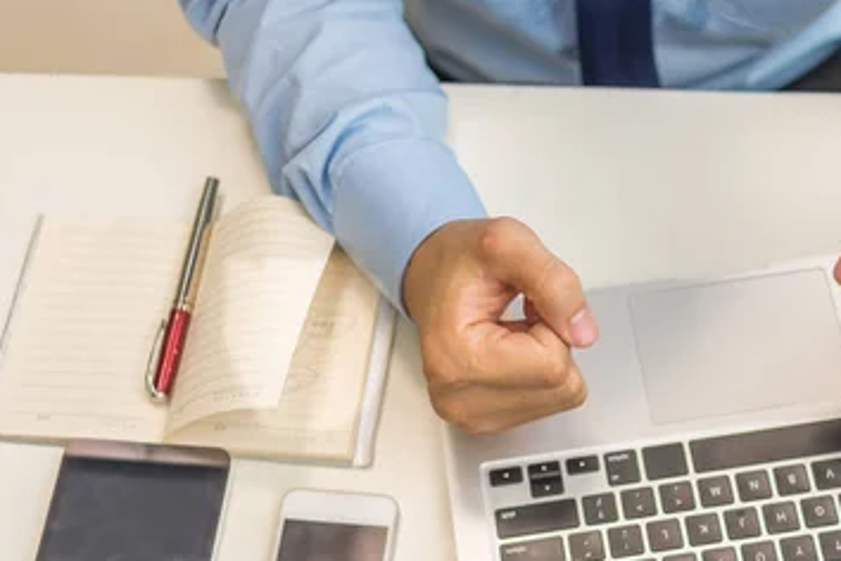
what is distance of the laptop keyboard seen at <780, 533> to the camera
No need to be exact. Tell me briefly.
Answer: 84 cm.
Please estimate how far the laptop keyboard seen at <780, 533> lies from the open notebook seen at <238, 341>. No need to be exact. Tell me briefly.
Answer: approx 29 cm
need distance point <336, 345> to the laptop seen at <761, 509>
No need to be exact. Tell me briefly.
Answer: Around 24 cm, point to point.
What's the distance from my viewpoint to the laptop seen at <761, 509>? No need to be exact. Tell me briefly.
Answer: About 84 cm from the camera.
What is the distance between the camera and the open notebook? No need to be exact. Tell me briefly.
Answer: Around 86 cm.
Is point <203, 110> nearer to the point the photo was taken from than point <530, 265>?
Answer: nope
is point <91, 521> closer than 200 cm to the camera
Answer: yep
